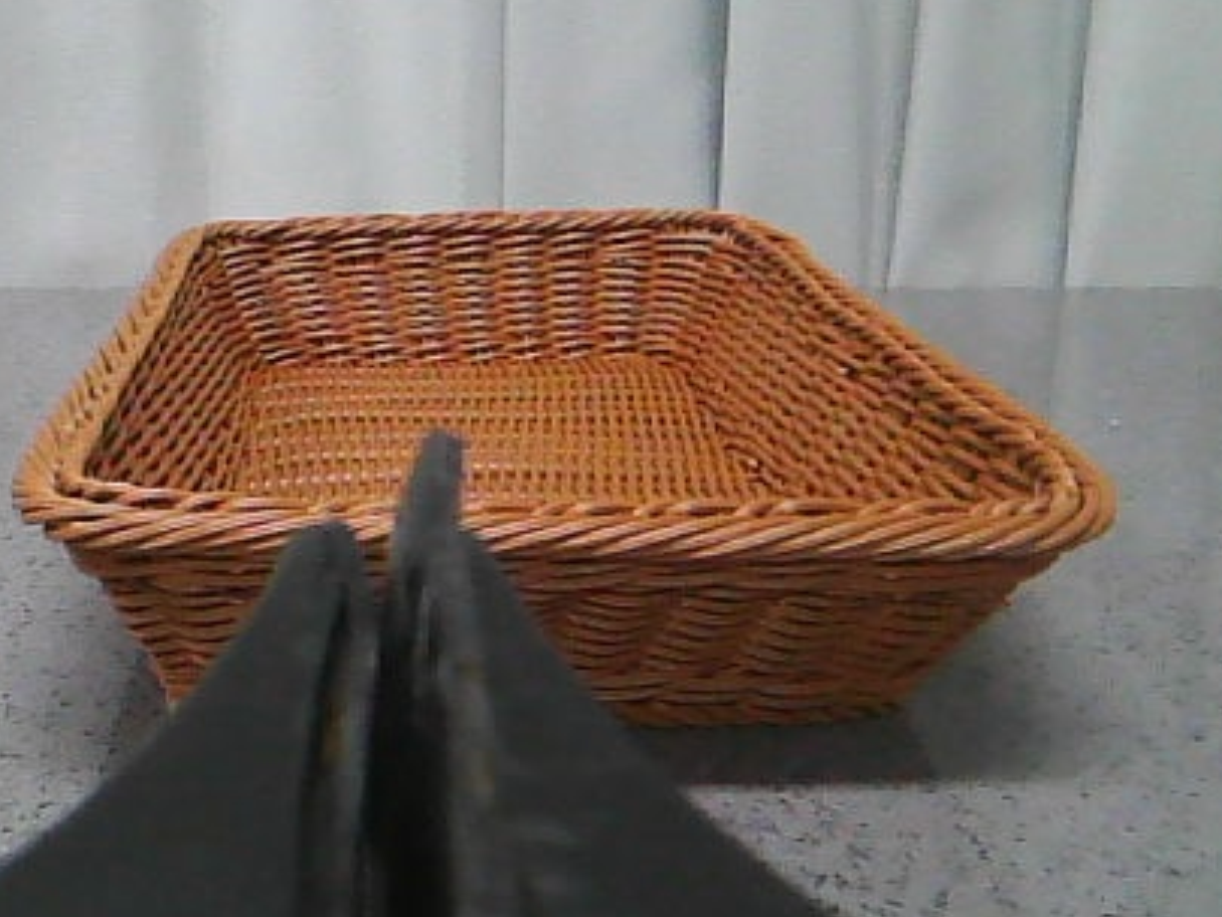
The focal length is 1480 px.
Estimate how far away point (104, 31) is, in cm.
77.2
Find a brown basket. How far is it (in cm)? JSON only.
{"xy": [641, 547], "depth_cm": 30.1}
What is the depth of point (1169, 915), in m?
0.285
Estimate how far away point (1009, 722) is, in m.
0.356
